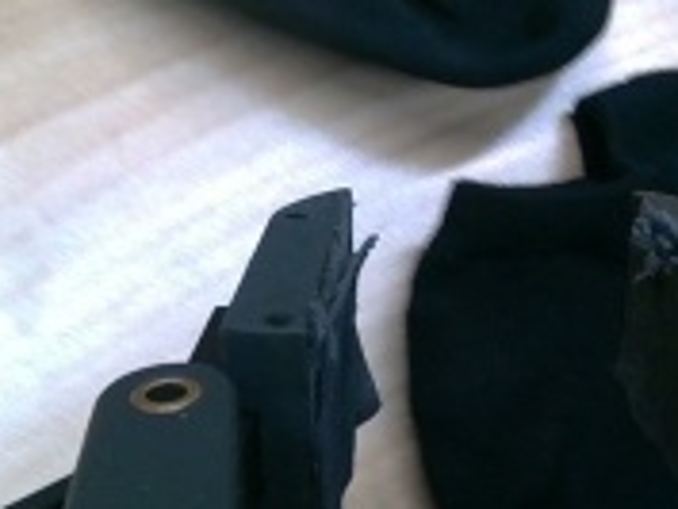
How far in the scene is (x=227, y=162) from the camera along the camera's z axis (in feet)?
0.487

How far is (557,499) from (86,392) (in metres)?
0.079

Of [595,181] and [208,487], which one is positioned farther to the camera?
[595,181]

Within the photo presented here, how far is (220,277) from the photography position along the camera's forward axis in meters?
0.142

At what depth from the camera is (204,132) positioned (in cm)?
14.9

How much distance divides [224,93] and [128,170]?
0.87 inches

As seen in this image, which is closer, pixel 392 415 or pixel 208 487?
pixel 208 487

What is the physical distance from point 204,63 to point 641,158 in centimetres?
8.6

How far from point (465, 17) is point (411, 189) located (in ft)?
0.118

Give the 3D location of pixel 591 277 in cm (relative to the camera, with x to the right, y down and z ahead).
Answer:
(4.7, 0.4, 15.2)

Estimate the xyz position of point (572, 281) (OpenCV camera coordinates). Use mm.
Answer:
(43, 5, 151)

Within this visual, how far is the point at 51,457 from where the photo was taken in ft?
0.429

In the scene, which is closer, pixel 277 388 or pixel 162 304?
pixel 277 388

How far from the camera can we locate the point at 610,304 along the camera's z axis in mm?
151

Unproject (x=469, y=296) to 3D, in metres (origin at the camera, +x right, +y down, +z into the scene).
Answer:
(0.023, 0.007, 0.147)

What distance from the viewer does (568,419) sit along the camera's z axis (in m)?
0.143

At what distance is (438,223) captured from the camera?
5.93 inches

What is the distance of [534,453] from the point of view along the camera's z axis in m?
0.139

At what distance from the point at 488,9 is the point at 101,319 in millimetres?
91

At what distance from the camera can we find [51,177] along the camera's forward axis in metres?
0.143
